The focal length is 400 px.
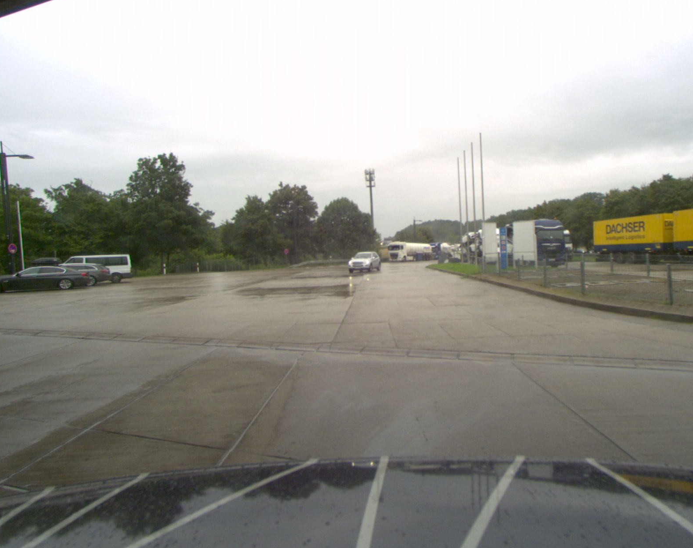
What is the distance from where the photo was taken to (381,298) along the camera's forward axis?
14.2m

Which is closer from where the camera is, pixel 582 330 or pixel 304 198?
pixel 582 330

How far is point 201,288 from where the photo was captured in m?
22.7

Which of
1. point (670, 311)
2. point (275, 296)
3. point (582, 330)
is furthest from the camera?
point (275, 296)

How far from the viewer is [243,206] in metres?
57.0

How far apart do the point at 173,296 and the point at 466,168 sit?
81.4ft

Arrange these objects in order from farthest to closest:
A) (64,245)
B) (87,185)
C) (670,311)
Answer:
(87,185) > (64,245) > (670,311)

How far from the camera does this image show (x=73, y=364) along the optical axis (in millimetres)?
7206

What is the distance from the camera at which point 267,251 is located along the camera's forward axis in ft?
184

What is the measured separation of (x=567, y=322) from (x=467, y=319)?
87.0 inches

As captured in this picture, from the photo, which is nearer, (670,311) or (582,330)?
(582,330)

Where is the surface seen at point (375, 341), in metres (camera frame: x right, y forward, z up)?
(0.58, 7.58, -1.26)

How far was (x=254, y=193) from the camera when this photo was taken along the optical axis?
5726cm

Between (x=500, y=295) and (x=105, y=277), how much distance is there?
974 inches

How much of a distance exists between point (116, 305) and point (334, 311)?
894 centimetres

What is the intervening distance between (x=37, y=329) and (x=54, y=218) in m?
36.7

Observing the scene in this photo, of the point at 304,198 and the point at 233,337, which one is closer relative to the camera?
the point at 233,337

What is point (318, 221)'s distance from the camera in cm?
6735

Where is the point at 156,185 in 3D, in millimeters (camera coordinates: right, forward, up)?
(-19665, 43979, 9300)

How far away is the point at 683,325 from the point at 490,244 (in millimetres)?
16477

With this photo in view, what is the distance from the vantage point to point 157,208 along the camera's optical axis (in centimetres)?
4284

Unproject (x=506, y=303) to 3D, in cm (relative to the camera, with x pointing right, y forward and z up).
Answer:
(492, 1183, -91)

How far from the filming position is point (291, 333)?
8.74 m
